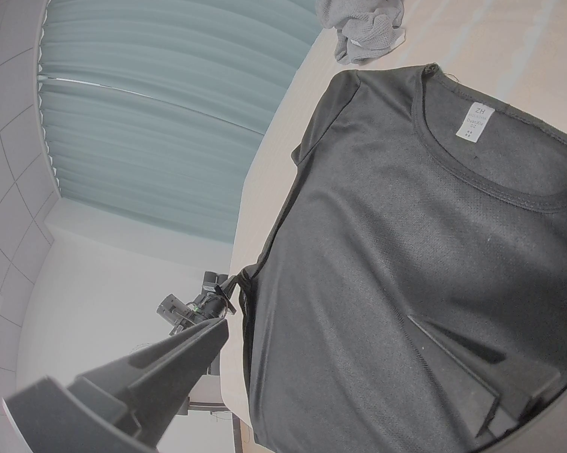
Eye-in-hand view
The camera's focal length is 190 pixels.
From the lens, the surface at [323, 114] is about 28 cm away.
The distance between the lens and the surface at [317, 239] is 26 cm.
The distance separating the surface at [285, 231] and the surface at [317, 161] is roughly 15 cm.
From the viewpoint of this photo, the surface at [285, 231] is 38 cm away.
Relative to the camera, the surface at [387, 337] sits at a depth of 13 cm.
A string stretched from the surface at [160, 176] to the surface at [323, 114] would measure 208 cm.
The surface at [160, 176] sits 183 cm from the camera.
